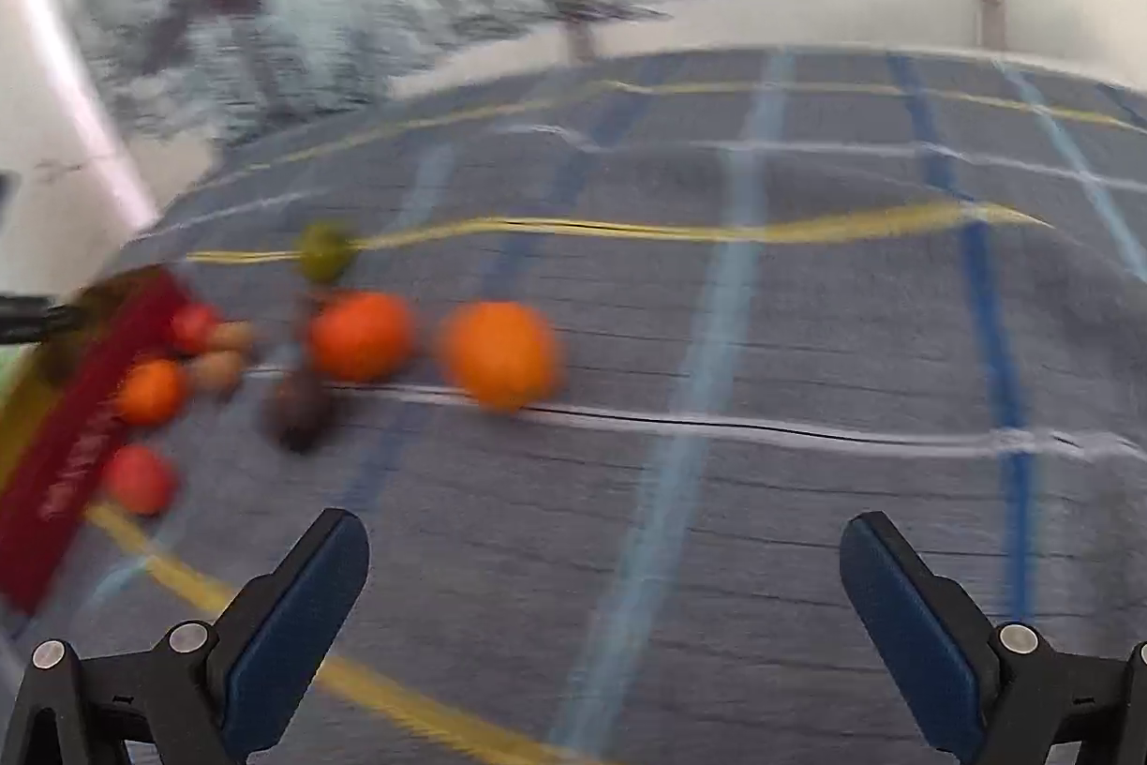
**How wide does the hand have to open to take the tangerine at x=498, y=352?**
4.2 centimeters

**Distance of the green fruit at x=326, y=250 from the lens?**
29.0 centimeters

